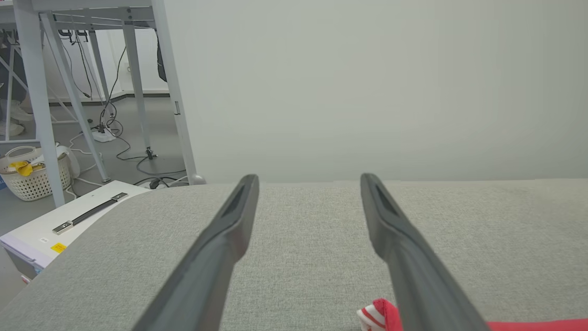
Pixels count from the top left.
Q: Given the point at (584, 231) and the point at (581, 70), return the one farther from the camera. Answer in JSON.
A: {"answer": "point at (581, 70)"}
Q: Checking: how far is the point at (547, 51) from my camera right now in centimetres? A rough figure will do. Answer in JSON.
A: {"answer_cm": 53}
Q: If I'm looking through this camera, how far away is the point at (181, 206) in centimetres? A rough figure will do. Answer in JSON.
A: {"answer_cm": 39}
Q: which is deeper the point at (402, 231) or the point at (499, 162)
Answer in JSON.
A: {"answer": "point at (499, 162)"}
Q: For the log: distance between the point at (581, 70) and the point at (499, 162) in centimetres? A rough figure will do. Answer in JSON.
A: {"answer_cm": 27}
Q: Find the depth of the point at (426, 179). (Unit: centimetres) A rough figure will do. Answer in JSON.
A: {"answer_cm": 66}
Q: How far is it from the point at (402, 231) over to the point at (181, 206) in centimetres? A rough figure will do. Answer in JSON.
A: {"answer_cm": 37}
